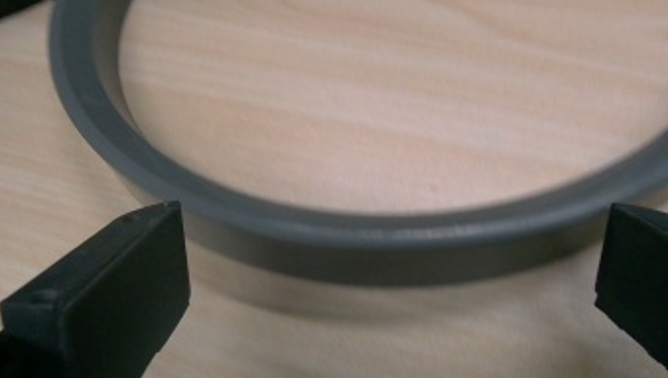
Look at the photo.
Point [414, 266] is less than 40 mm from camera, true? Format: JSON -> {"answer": false}
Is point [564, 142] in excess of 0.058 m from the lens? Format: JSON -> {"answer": true}
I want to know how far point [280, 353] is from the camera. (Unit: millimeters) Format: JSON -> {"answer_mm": 109}
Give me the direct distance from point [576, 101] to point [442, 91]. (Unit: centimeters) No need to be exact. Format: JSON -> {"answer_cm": 4}
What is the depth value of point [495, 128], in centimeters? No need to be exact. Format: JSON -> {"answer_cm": 13}
